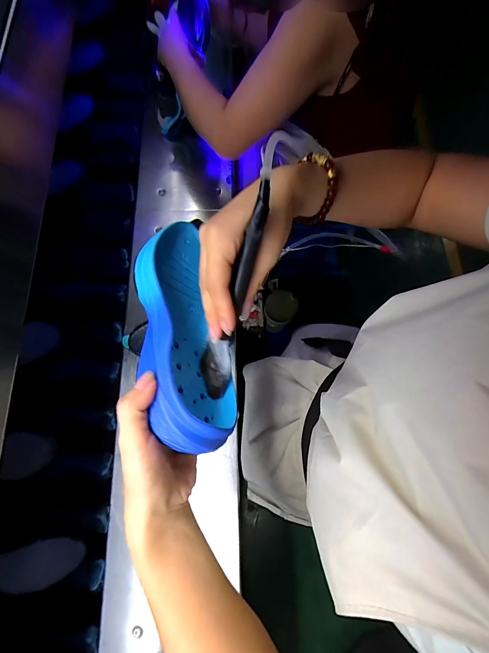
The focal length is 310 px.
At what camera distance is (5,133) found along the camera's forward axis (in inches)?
24.77

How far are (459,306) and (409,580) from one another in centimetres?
15.9

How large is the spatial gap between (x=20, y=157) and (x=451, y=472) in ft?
2.873

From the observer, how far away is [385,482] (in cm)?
18.7

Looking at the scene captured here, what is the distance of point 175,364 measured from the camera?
10.57 inches

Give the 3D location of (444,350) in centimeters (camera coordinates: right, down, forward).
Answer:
(11.9, 1.4, 18.6)

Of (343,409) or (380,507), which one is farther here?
(343,409)

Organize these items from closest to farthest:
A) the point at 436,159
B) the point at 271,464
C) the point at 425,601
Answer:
the point at 425,601
the point at 436,159
the point at 271,464

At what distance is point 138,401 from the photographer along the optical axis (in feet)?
0.724

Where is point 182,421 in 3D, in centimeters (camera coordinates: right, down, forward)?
(-4.4, 6.8, 22.2)

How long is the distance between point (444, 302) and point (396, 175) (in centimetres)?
14.1

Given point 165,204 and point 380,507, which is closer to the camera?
point 380,507

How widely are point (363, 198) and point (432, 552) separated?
0.906 feet

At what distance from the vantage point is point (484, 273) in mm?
207

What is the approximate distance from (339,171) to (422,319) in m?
0.144

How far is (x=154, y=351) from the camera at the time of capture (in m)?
0.253

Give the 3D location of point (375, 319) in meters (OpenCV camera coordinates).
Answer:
(0.120, -0.006, 0.286)

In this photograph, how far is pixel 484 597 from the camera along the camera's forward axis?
0.134 metres

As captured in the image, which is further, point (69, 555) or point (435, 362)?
point (69, 555)

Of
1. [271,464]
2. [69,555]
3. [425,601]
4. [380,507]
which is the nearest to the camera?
[425,601]

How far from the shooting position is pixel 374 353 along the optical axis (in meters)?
0.255

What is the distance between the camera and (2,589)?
534 millimetres
